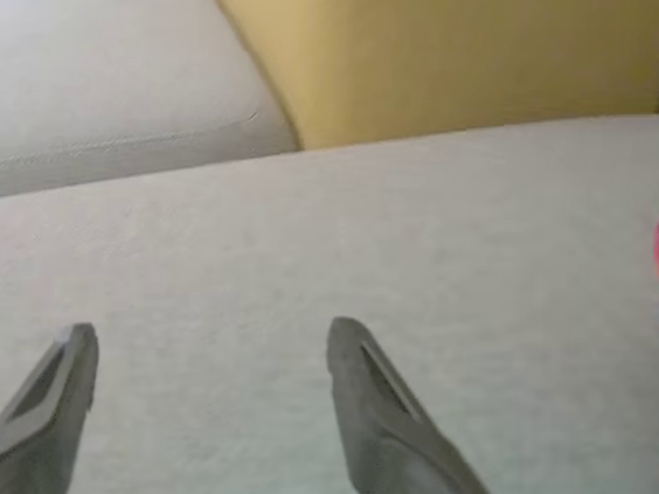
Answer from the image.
please estimate depth for the surface at [48, 282]
=> Around 24.4 cm.
Find how much deeper the surface at [430, 190] is than the surface at [446, 245] in this image.
=> 5.0 cm more distance.
How far is it from the surface at [485, 405] over to the surface at [576, 317]?
=> That's roughly 6.1 cm.
Find the depth of the surface at [43, 239].
=> I'd say 28.3 cm.
From the camera's viewpoint, is the surface at [576, 317] closer in than the surface at [41, 117]?
=> yes
